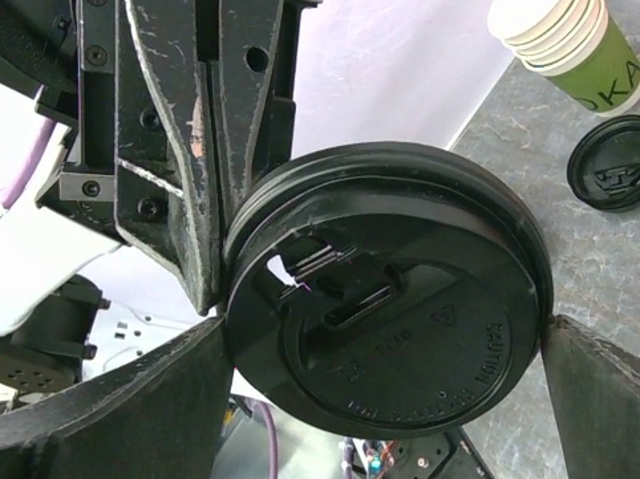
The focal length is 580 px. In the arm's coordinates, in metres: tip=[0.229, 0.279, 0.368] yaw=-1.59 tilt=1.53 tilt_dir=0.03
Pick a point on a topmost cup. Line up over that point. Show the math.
Topmost cup: at (530, 4)
Going straight down, the gripper lands at: (386, 326)
Offset right in the picture ≈ -0.021 m, after correcting for the viewing angle (in raw pixels, the point is right of the landing spot)
Offset up in the picture ≈ 0.400 m
Picture right, in the arm's axes = (cos(yaw), sin(yaw)) = (cos(-1.59), sin(-1.59)) = (-0.019, -1.000)
Picture up, in the arm's axes = (-sin(yaw), cos(yaw)) = (1.000, -0.019)
Move = offset right × picture right + offset up × picture up = -0.021 × (-0.019, -1.000) + 0.400 × (1.000, -0.019) = (0.400, 0.013) m
New position = tip + move = (0.229, 0.279) + (0.400, 0.013) = (0.629, 0.292) m
Length of the move = √(0.400² + 0.013²) = 0.400 m
Lined up before moving (within 0.02 m)? 0.400 ≥ 0.02, so no
